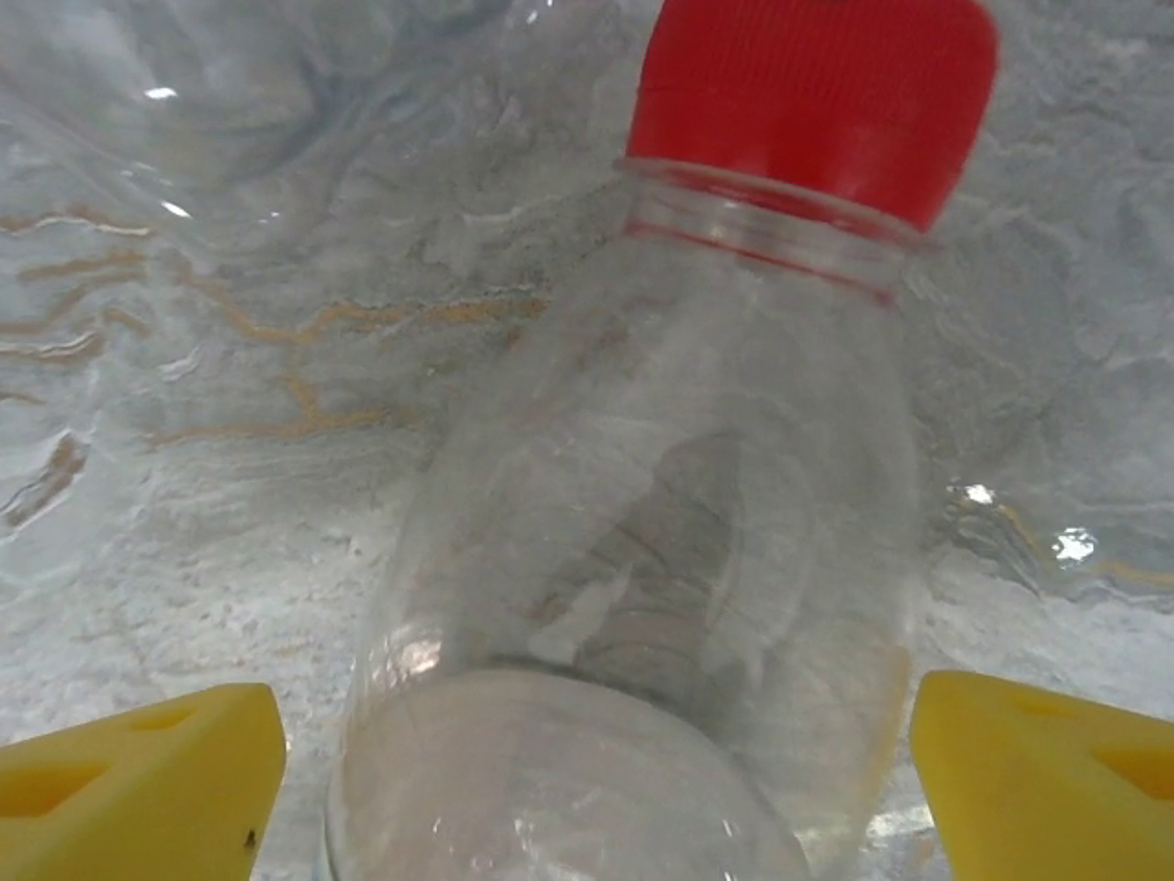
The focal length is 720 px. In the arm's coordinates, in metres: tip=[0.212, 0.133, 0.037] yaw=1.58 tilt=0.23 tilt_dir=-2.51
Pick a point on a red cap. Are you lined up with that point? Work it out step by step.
Red cap: at (808, 101)
Going straight down, the gripper lands at: (610, 647)
Offset right in the image ≈ 0.024 m
Offset up in the image ≈ 0.074 m
Image right, in the arm's axes = (cos(yaw), sin(yaw)) = (cos(1.58), sin(1.58)) = (-0.009, 1.000)
Image up, in the arm's axes = (-sin(yaw), cos(yaw)) = (-1.000, -0.009)
Move = offset right · image right + offset up · image up = 0.024 · (-0.009, 1.000) + 0.074 · (-1.000, -0.009) = (-0.074, 0.023) m
New position = tip + move = (0.212, 0.133) + (-0.074, 0.023) = (0.138, 0.156) m
Length of the move = √((-0.074)² + 0.023²) = 0.077 m
Lined up (within 0.02 m)? 0.077 ≥ 0.02, so no
